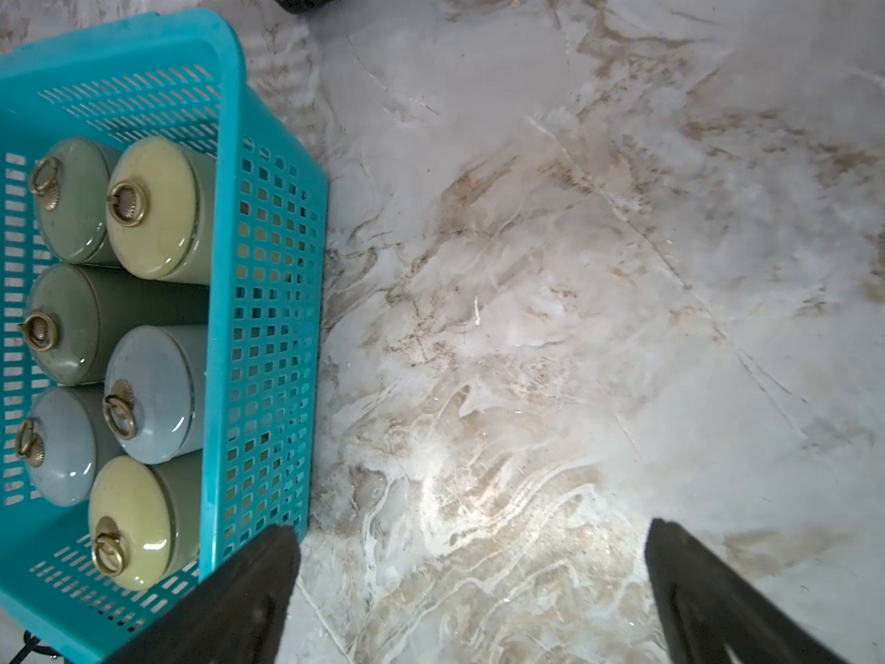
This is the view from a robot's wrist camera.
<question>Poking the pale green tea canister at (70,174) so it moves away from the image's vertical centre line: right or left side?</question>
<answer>right</answer>
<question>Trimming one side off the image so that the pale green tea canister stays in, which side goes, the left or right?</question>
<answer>right</answer>
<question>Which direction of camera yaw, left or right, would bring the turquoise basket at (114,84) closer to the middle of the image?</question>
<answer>left</answer>
